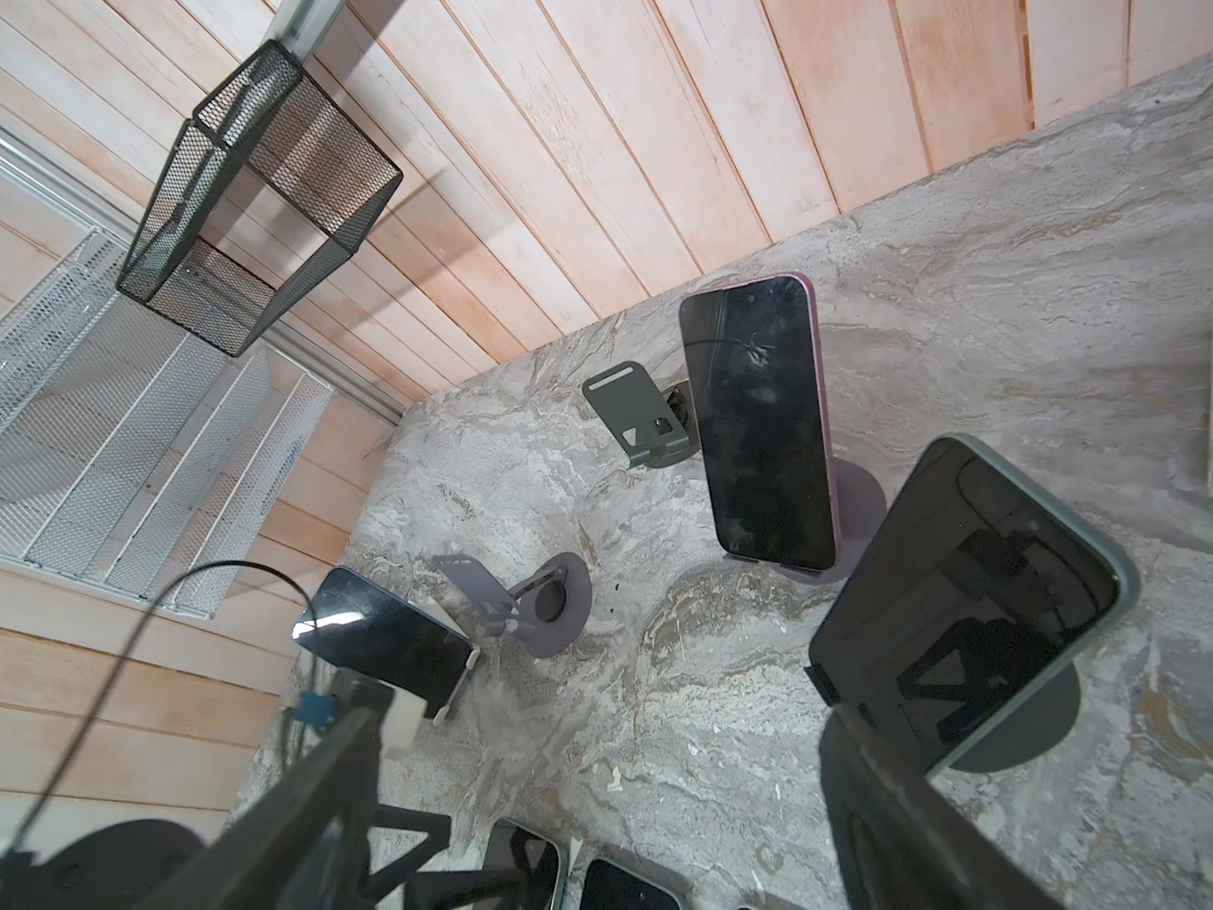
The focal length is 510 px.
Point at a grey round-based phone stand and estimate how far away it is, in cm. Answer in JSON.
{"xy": [1035, 728], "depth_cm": 22.3}
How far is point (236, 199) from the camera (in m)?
0.630
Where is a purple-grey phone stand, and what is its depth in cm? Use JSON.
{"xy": [554, 617], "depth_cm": 43.3}
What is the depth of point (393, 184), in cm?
48.6
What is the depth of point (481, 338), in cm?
73.5
